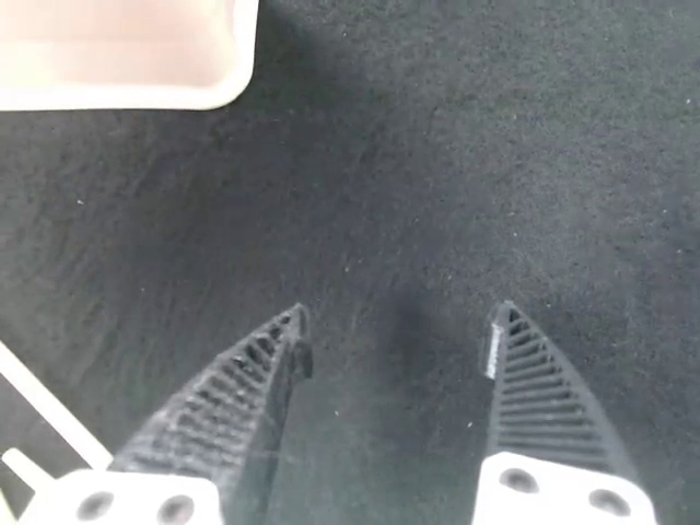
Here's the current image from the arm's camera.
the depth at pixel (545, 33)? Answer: 18.7 centimetres
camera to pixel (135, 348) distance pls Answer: 16.1 centimetres
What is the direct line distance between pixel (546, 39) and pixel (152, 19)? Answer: 13.8 centimetres
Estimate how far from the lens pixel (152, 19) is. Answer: 14.6 centimetres
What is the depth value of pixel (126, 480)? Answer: 7.6 centimetres
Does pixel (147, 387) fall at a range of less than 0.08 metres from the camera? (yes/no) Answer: no
